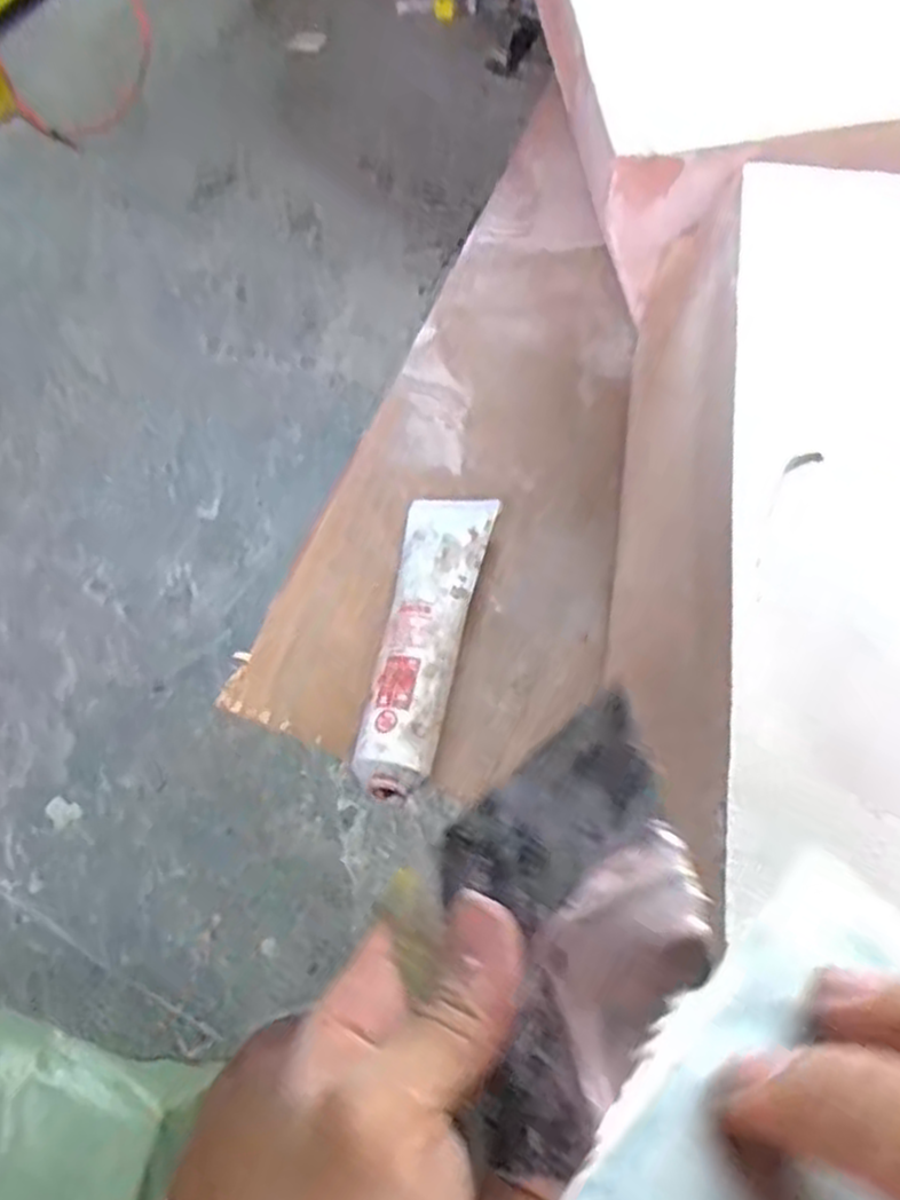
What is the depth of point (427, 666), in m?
0.43
